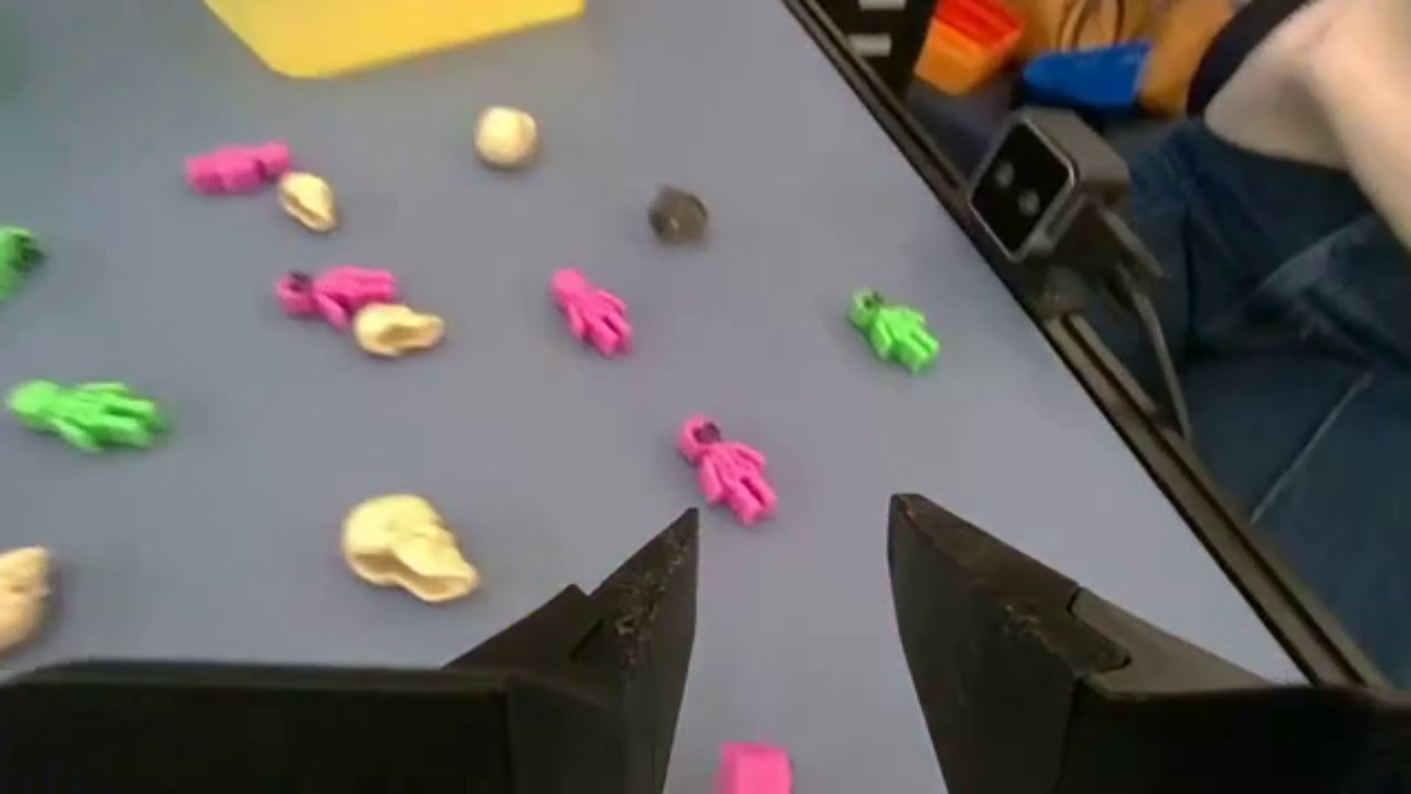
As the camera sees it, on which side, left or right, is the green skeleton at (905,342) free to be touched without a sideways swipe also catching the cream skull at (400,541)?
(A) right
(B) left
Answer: (A)
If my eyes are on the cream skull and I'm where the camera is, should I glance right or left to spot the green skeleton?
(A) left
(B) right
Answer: (B)
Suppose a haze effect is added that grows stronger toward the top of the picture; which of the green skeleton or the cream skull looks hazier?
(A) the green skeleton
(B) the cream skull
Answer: (A)
